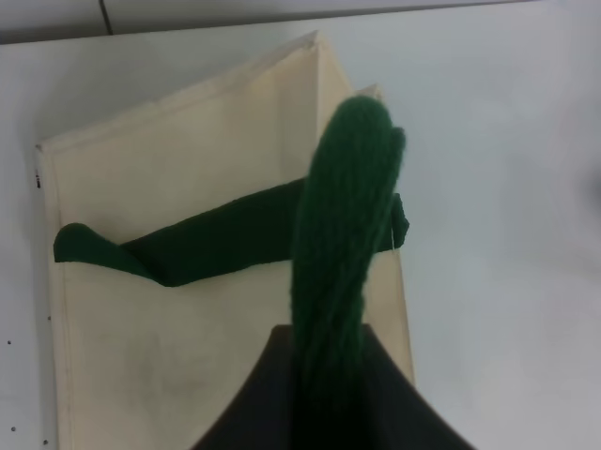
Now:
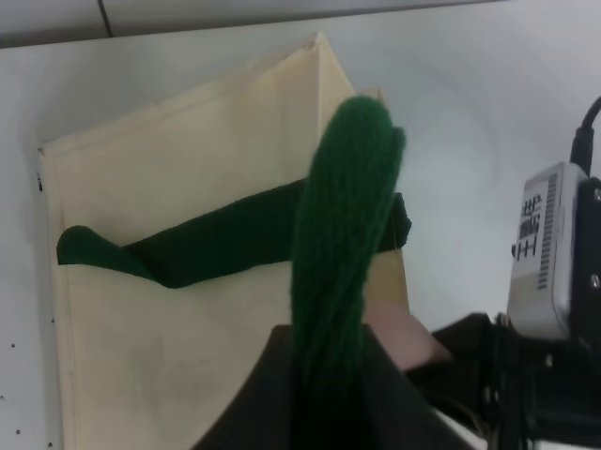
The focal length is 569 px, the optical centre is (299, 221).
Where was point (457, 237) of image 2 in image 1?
[456, 238]
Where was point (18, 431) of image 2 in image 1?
[13, 428]
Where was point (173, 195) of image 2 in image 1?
[171, 193]
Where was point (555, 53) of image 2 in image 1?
[555, 55]
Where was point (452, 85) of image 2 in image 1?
[451, 86]
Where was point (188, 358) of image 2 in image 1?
[185, 357]
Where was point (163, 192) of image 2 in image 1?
[162, 190]
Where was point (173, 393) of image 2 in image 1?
[169, 392]
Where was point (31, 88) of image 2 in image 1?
[30, 85]
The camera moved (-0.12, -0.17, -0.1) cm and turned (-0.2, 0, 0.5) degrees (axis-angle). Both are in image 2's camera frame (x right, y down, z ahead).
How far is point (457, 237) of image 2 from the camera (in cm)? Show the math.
In image 1: (456, 238)
Lens distortion: small
With the camera's turn undone = (456, 238) rotated by (0.2, 0, -0.5) degrees = (456, 235)
Shift in y = 235 - 237 = -2 px, too small to triangulate
Depth ~ 46.1 cm
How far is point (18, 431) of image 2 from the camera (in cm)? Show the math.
In image 1: (13, 428)
Lens distortion: small
With the camera's turn undone = (13, 428) rotated by (0.2, 0, -0.5) degrees = (15, 428)
Shift in x = 15 - 18 = -3 px, too small to triangulate
Depth ~ 41.2 cm
